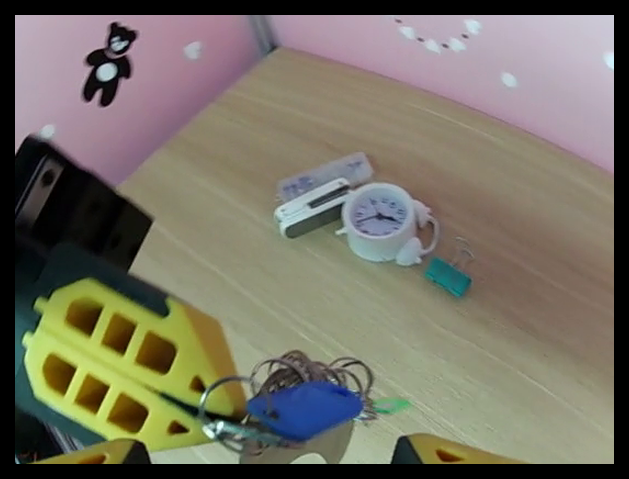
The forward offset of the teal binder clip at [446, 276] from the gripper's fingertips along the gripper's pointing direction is 34.5 cm.
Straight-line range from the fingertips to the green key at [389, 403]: 38.2 cm.
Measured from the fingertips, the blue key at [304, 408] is 3.0 cm away.
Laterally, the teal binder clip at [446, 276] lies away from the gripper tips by 19.5 cm right.
